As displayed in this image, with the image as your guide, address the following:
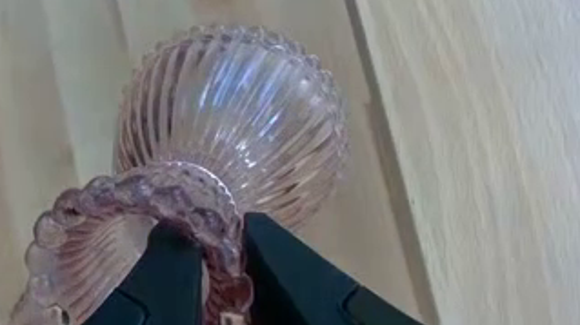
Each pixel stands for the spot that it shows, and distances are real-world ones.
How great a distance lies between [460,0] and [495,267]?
0.307ft

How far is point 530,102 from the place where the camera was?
8.76 inches

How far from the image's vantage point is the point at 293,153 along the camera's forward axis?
13.8cm

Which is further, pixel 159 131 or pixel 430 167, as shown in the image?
pixel 430 167

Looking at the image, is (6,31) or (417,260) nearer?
(417,260)

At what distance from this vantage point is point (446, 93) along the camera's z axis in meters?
0.220

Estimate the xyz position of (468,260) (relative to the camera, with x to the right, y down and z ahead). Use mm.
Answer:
(58, 33, 215)

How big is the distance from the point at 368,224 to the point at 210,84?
241 mm

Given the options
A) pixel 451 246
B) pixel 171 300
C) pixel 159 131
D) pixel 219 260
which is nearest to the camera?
pixel 171 300

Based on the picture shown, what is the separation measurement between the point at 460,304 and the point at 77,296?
151 millimetres

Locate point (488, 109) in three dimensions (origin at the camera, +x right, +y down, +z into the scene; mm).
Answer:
(67, -19, 221)

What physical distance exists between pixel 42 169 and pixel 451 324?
245 mm

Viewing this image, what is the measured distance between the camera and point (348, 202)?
361mm

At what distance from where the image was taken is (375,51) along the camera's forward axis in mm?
219

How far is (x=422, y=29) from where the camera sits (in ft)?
0.726

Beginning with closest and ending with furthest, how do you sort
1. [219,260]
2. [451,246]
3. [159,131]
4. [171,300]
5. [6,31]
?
1. [171,300]
2. [219,260]
3. [159,131]
4. [451,246]
5. [6,31]

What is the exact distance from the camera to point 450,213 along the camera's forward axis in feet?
0.708

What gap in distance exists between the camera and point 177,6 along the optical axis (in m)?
0.360

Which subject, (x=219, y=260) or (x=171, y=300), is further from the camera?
(x=219, y=260)

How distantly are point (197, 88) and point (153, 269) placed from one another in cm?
6.3

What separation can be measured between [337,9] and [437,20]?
0.516 feet

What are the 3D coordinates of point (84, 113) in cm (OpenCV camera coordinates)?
(-12.6, -3.0, 34.7)

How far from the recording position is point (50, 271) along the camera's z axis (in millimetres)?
92
